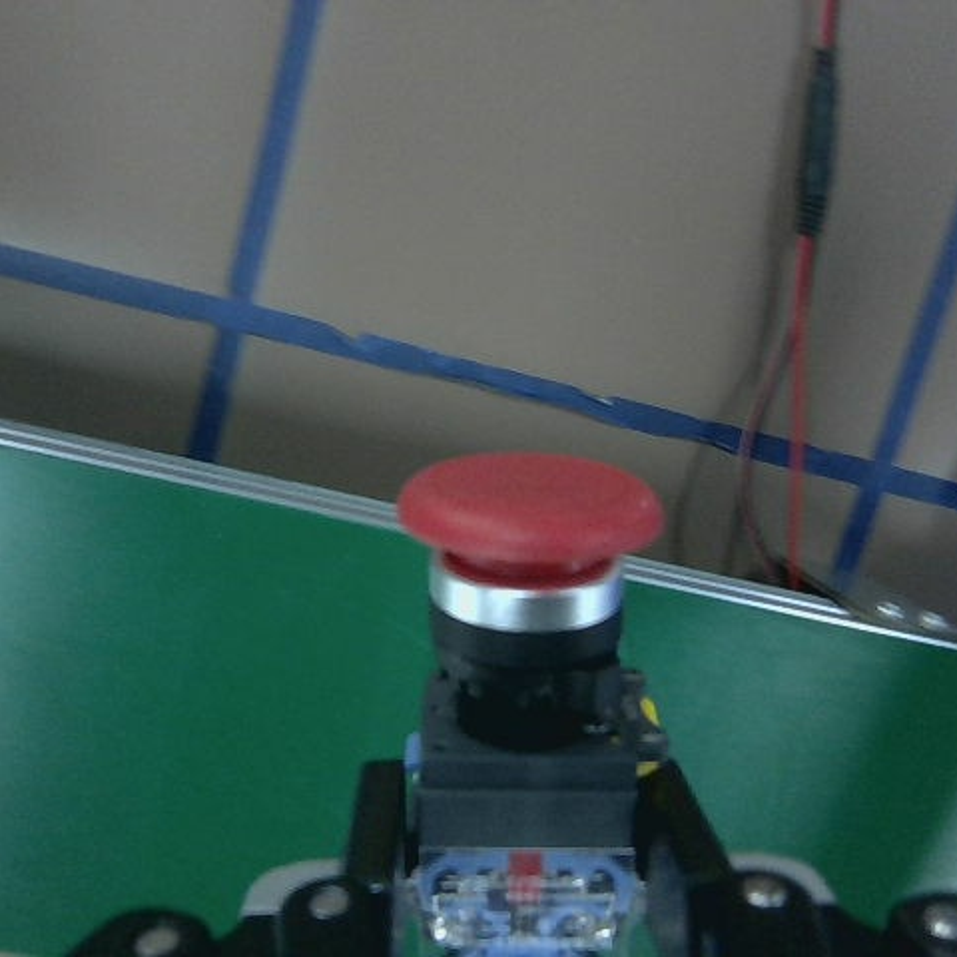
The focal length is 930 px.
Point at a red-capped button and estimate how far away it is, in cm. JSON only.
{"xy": [527, 519], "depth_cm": 13.6}
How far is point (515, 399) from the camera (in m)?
0.322
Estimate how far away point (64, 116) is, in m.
0.292
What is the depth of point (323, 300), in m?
0.310
